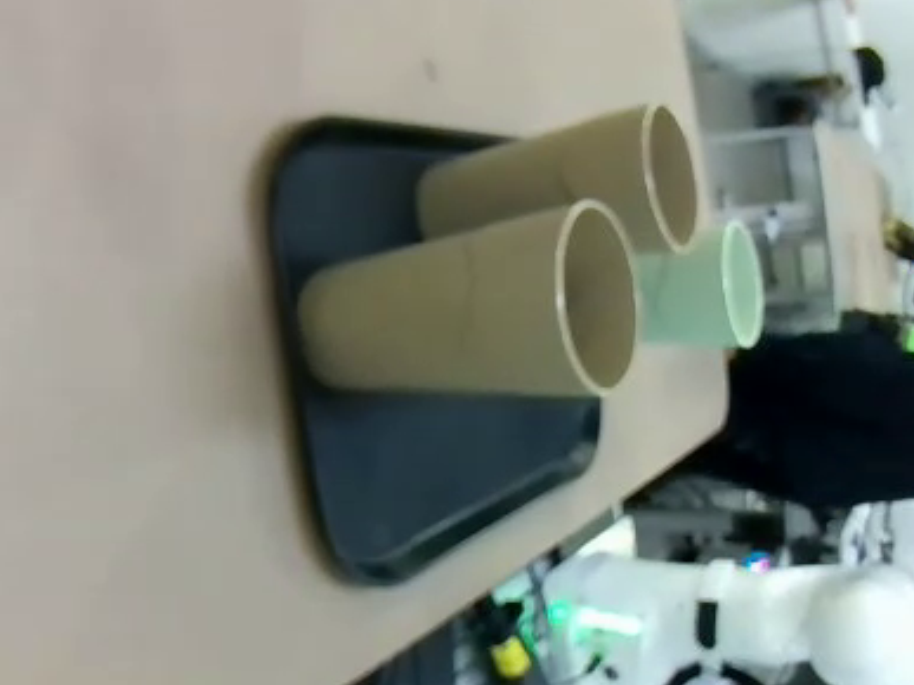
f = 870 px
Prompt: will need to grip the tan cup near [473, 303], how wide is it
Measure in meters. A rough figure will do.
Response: 0.08 meters.

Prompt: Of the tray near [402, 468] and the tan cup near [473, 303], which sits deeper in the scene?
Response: The tray.

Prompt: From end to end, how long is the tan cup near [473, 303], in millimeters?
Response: 171 millimeters.

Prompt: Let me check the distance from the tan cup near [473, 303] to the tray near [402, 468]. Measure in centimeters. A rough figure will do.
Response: 17 centimeters.

